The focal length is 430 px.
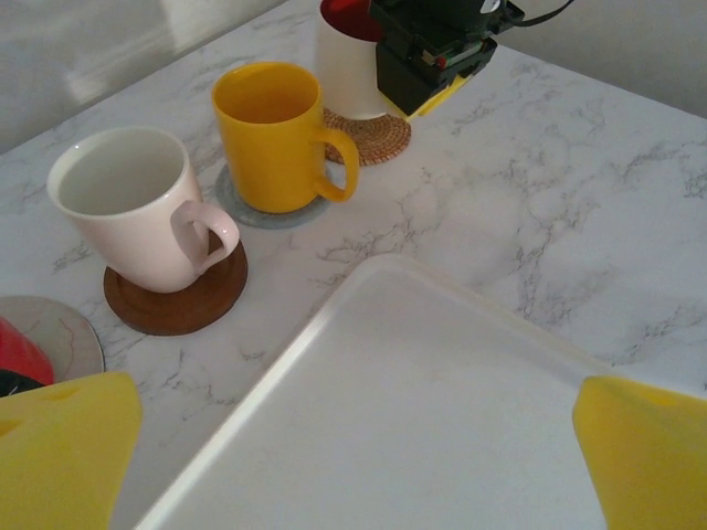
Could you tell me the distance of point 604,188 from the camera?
41.3 cm

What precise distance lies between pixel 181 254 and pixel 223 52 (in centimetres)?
36.8

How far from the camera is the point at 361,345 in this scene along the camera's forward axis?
12.26 inches

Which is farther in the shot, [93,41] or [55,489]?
[93,41]

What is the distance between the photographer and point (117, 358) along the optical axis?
1.001ft

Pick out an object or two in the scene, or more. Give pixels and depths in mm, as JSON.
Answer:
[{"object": "tray", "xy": [442, 398], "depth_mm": 290}, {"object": "woven coaster", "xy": [376, 140], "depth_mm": 441}, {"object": "cup", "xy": [346, 61], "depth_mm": 346}]

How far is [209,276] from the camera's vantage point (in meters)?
0.336

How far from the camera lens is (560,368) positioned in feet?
0.994

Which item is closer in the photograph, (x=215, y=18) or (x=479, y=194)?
(x=479, y=194)

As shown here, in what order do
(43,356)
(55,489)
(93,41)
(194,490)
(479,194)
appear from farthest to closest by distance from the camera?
1. (93,41)
2. (479,194)
3. (43,356)
4. (194,490)
5. (55,489)

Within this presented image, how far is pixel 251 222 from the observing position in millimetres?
375

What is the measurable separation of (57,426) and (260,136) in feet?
0.837

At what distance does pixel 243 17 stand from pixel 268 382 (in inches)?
20.96

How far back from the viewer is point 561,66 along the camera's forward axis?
0.595 meters

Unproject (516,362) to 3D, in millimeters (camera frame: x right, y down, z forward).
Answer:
(116, 70, 305)

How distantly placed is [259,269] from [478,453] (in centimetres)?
20.9

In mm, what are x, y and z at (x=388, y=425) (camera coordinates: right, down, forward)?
(23, 105, 279)

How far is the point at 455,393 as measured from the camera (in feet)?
0.957
